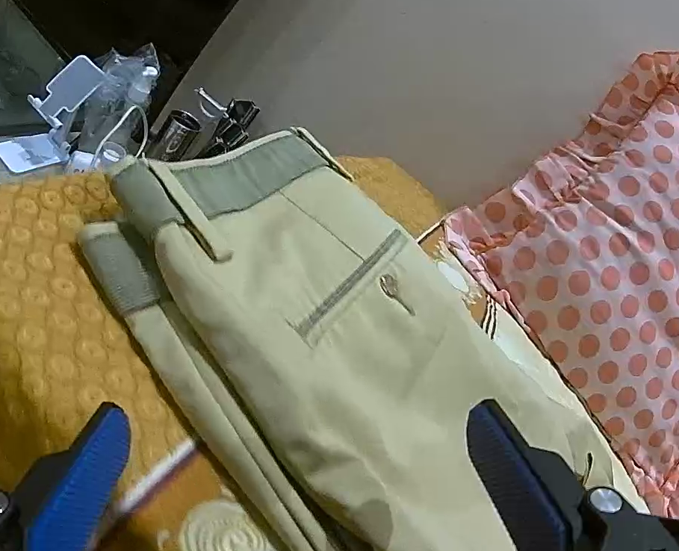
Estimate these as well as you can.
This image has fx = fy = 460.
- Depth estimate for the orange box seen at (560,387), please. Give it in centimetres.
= no orange box in this image
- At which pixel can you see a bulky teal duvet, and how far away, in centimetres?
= not in frame
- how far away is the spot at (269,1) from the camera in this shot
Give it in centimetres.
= 66.6
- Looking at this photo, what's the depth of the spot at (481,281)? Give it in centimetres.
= 50.6
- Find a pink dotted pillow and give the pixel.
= (668,292)
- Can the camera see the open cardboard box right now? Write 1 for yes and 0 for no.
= 0
